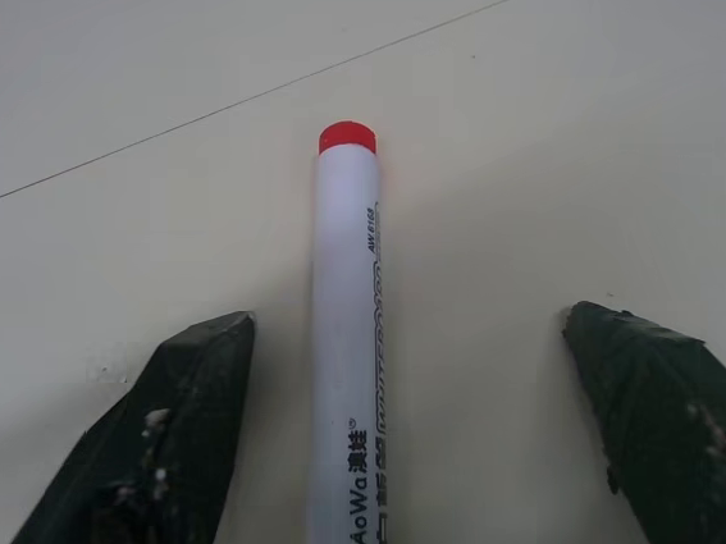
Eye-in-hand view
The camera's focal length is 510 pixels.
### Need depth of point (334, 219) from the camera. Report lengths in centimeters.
Approx. 10.8 centimeters

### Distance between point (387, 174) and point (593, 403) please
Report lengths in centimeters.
Approx. 7.1 centimeters

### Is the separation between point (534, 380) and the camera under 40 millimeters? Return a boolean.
False

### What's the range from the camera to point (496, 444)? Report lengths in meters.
Approx. 0.094 meters

